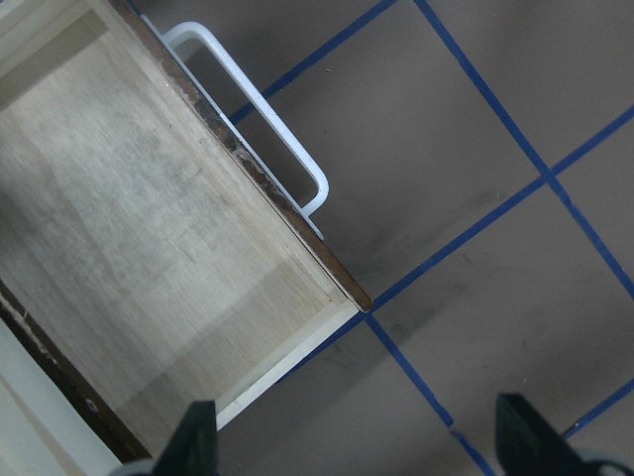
Camera-to-point x=503, y=195 range? (in inches)
Roughly 18.7 in.
Camera-to-point x=573, y=420 range? (in inches)
Roughly 19.2 in.
Camera-to-point x=19, y=462 range? (in inches)
Roughly 10.4 in.
Camera-to-point x=58, y=34 range? (in inches)
Roughly 14.0 in.
Camera-to-point x=260, y=288 range? (in inches)
Roughly 14.6 in.
